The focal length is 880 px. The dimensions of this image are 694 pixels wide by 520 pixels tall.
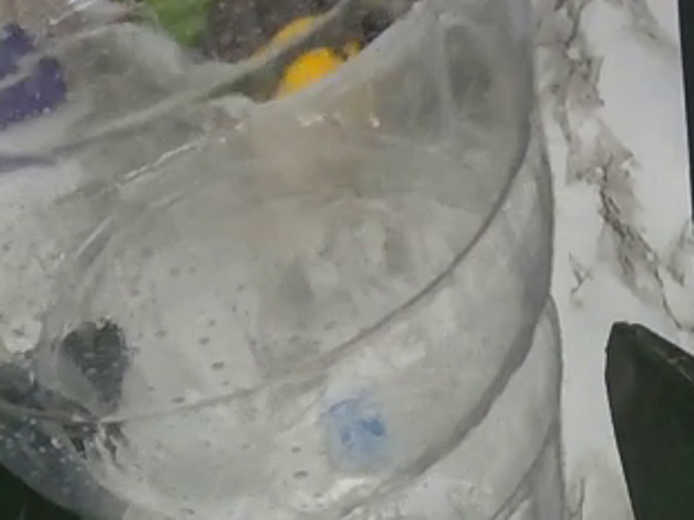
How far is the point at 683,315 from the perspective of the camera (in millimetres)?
432

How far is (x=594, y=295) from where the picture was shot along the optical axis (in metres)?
0.444

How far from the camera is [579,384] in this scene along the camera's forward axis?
0.413 metres

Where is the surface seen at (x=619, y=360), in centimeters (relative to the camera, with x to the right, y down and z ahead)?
(4.6, 1.7, 14.5)

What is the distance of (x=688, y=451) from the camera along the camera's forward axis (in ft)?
0.357

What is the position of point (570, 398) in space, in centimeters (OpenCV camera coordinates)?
(10.5, 6.5, 40.9)

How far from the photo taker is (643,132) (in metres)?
0.512

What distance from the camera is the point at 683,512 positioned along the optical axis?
11.0 cm

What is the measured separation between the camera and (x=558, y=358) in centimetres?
41.4

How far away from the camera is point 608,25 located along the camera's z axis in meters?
0.578

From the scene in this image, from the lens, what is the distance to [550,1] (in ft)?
1.964
